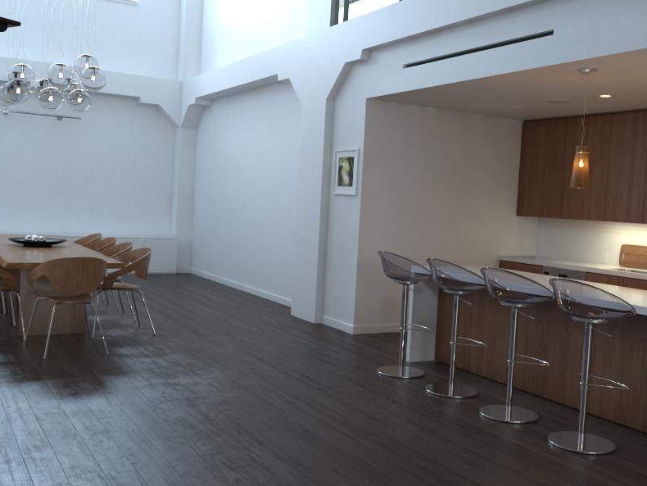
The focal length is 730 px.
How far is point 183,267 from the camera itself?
42.4 ft

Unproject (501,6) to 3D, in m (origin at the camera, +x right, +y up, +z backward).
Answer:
(1.41, 1.88, -5.70)

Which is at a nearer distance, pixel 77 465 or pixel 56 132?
pixel 77 465

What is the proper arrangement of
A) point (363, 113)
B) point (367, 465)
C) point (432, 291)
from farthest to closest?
point (363, 113) > point (432, 291) > point (367, 465)

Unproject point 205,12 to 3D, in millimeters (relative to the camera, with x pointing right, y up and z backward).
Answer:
(-2051, 3994, -12599)

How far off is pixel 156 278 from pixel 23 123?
3.27 meters

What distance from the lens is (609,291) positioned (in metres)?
5.19

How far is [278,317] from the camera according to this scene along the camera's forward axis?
28.2ft

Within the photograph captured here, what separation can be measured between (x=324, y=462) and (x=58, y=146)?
9.64 m

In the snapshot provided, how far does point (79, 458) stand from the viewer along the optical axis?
380cm

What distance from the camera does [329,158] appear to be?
8249 mm

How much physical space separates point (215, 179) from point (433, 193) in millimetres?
4906

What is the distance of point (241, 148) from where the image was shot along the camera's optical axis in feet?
36.3

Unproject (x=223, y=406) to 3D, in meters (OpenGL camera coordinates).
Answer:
(-0.67, -1.08, -4.86)

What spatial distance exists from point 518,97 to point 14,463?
537 centimetres

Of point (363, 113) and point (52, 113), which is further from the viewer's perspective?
point (52, 113)

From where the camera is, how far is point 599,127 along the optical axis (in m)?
7.70

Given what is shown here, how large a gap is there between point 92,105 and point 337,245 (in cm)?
624

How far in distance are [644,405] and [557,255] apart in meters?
4.14

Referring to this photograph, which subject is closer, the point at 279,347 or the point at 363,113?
the point at 279,347

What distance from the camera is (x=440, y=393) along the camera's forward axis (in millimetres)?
5399

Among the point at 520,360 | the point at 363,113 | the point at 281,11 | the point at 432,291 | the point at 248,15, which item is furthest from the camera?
the point at 248,15

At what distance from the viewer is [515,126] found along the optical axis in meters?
8.66
